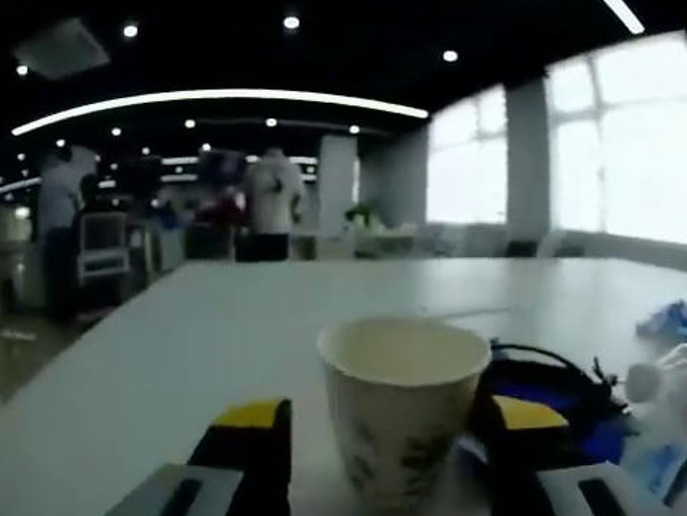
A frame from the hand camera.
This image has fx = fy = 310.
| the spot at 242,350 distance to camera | 29.2 cm |
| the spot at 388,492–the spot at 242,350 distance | 22.7 cm |
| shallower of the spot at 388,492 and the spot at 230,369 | the spot at 388,492 |
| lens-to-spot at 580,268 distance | 93.6 cm |
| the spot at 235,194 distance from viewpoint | 299.3 cm |
